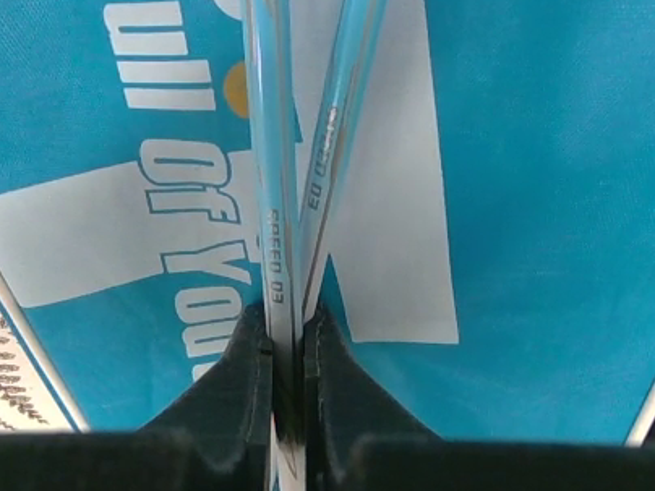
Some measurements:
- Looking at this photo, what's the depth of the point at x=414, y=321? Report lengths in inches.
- roughly 5.9 inches
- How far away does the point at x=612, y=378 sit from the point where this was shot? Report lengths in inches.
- roughly 6.1 inches
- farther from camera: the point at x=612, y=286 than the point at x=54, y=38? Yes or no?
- yes
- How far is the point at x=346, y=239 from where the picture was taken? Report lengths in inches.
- roughly 5.4 inches
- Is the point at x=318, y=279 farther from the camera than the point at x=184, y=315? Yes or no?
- no
